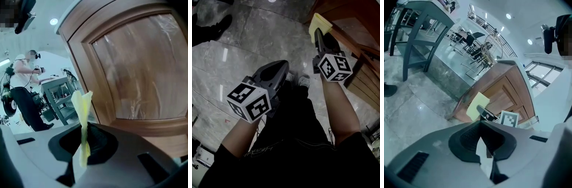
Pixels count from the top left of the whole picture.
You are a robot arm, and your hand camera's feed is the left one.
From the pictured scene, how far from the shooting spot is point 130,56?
0.07 m

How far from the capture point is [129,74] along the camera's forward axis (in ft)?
0.27

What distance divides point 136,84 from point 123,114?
0.07 meters

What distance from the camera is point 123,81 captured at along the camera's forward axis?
0.09m

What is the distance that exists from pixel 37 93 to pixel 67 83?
246.7cm

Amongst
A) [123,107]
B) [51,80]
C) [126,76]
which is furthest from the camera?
[51,80]

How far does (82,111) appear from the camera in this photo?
0.291 ft

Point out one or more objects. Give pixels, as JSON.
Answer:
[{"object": "wooden cabinet door", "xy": [144, 70]}]

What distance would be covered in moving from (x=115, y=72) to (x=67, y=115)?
2.958 ft

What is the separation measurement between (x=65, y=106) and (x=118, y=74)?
57.98 inches

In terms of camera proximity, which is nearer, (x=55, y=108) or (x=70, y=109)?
(x=55, y=108)

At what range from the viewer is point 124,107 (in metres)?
0.11

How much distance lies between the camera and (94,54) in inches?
3.75

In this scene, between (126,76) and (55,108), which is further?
(55,108)

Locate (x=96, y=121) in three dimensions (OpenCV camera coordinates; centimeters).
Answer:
(1.1, 8.9, 17.0)

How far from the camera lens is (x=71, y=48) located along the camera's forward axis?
108 millimetres

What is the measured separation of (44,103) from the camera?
6.567 feet

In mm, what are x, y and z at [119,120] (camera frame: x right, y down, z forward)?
(62, 63, 125)
